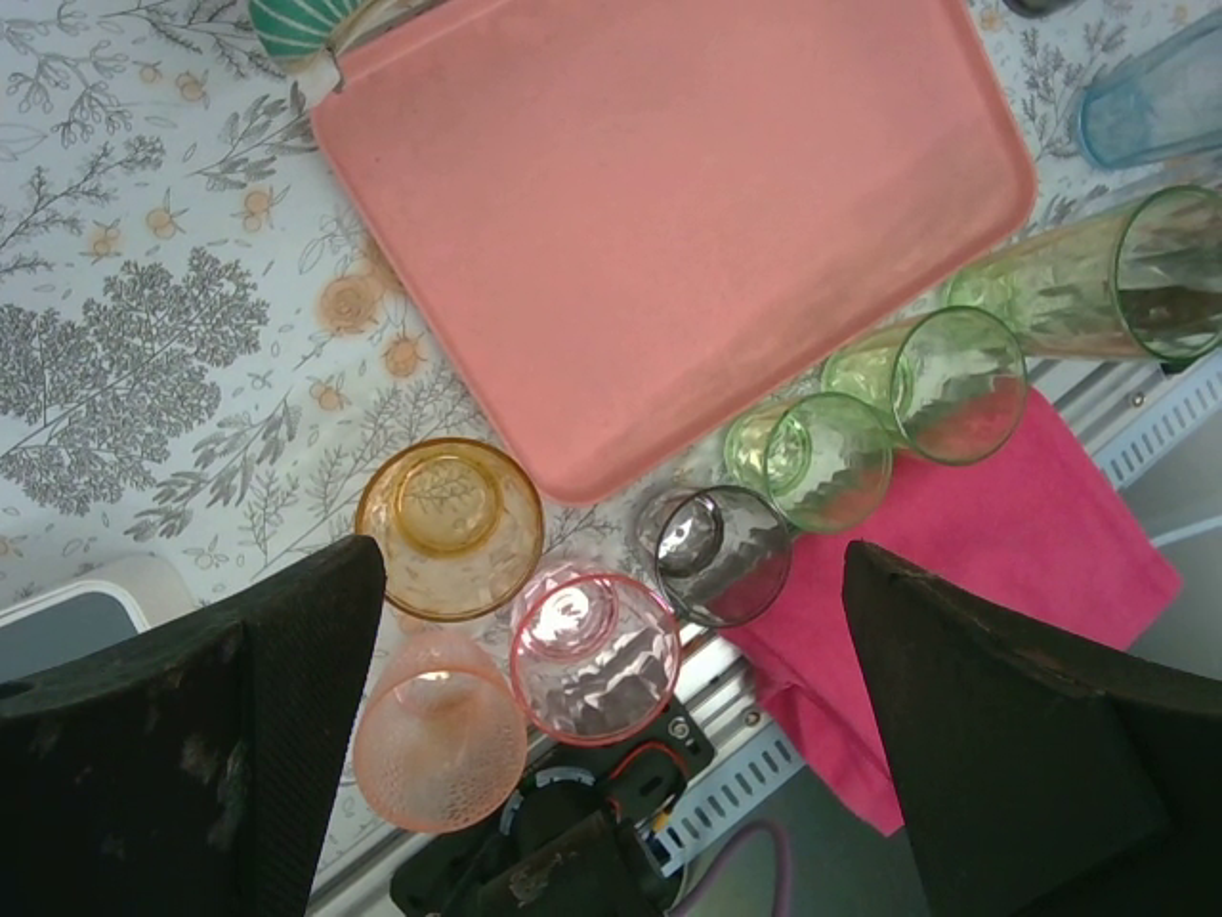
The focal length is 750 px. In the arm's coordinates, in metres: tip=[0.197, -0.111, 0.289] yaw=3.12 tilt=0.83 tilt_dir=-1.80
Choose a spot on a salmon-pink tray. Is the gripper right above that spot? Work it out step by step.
Salmon-pink tray: at (669, 211)
Where the gripper would land: (518, 476)
Offset right in the image ≈ 0.096 m
Offset up in the image ≈ 0.145 m
Image right, in the arm's axes = (cos(yaw), sin(yaw)) = (cos(3.12), sin(3.12)) = (-1.000, 0.022)
Image up, in the arm's axes = (-sin(yaw), cos(yaw)) = (-0.022, -1.000)
Move = offset right × image right + offset up × image up = 0.096 × (-1.000, 0.022) + 0.145 × (-0.022, -1.000) = (-0.099, -0.143) m
Goal = tip + move = (0.197, -0.111) + (-0.099, -0.143) = (0.098, -0.254) m
Distance to move = √((-0.099)² + (-0.143)²) = 0.174 m
Lined up (within 0.02 m)? 0.174 ≥ 0.02, so no
